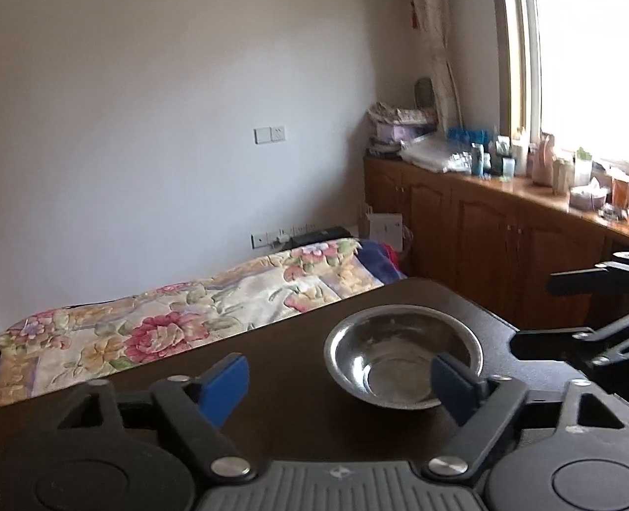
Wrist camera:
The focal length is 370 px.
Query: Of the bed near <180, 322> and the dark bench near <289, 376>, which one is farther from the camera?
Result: the bed
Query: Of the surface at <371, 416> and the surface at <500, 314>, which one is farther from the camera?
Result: the surface at <500, 314>
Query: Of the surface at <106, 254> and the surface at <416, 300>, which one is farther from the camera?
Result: the surface at <106, 254>
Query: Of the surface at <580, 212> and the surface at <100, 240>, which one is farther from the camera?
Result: the surface at <100, 240>
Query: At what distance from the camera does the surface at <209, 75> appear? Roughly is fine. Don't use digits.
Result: one hundred sixty centimetres
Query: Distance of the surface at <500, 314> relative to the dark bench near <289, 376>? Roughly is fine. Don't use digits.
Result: one hundred thirty-three centimetres
